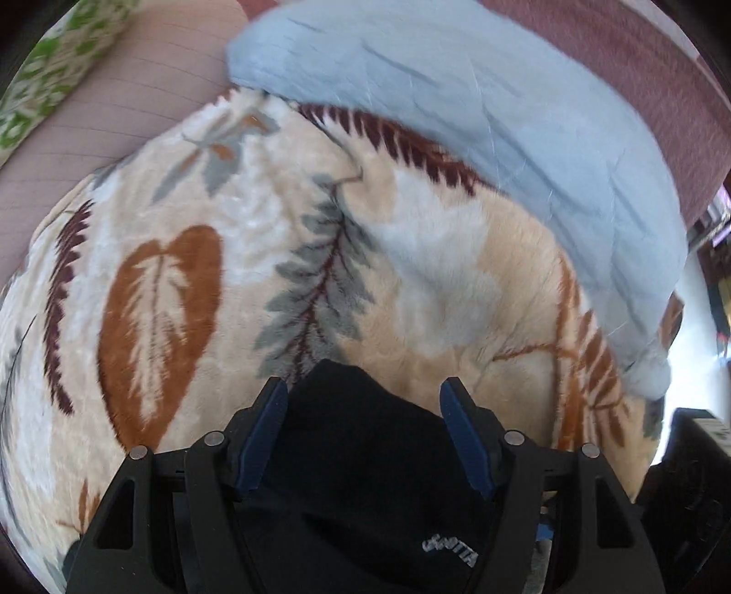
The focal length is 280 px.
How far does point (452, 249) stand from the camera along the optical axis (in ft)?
0.473

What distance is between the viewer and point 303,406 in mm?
129

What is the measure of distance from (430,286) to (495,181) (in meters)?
0.092

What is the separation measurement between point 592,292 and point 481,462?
6.36 inches

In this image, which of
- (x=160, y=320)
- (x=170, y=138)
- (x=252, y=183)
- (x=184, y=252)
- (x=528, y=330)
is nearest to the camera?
(x=528, y=330)

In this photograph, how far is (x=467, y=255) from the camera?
0.139m

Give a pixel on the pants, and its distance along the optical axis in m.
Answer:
[360,479], 0.112 m

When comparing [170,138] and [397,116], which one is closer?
[397,116]

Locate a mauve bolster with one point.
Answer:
(113,92)

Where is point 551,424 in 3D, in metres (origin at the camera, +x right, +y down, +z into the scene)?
(0.106, 0.066, 0.124)

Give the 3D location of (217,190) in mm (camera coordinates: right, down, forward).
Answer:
(-121, -97, 194)

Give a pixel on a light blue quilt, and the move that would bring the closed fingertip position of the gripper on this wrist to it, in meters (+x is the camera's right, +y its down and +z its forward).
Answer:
[502,114], offset (0.096, -0.169, 0.013)

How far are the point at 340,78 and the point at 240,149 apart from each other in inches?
4.49

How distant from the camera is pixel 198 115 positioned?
255 mm

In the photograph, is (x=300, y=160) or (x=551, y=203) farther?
(x=300, y=160)

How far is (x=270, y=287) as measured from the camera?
16.7 cm

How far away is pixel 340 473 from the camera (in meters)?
0.112

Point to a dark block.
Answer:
(694, 456)

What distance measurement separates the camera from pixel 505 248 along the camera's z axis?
5.15 inches

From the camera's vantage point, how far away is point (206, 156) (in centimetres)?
21.2

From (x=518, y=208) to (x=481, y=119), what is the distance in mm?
74
